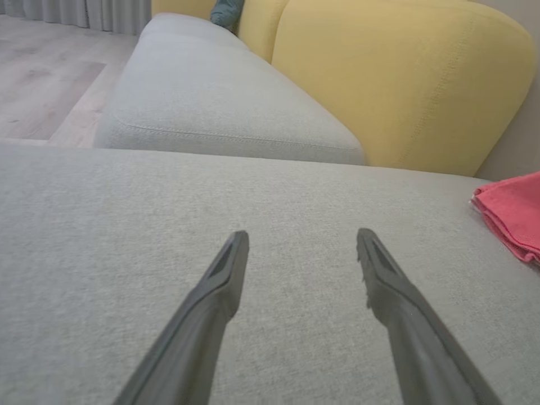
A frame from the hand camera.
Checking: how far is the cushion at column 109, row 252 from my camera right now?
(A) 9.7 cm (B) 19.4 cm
B
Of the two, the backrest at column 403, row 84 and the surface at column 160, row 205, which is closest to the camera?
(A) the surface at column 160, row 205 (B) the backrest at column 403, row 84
A
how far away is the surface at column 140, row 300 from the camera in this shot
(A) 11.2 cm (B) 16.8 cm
B
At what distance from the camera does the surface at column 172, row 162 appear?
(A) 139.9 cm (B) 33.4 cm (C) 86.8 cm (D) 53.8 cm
B
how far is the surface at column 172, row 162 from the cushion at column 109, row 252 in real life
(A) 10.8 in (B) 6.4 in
B
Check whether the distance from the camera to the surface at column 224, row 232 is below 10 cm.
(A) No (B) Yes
A
